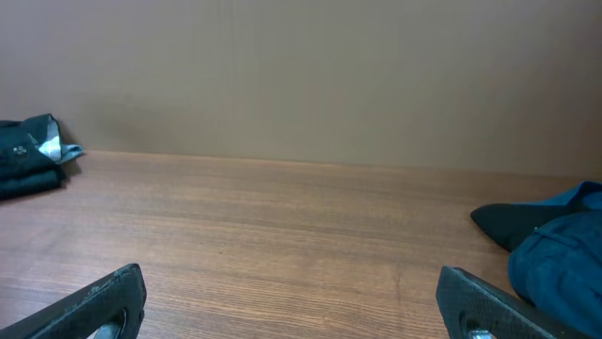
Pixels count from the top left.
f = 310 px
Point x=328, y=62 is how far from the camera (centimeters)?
Depth: 53.3 centimeters.
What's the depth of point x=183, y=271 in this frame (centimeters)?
35.2 centimeters from the camera.
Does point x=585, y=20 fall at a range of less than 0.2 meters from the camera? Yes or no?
No.
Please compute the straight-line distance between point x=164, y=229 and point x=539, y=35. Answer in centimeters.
Approximately 62.8 centimeters.
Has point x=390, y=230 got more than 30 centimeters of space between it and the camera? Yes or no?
Yes.
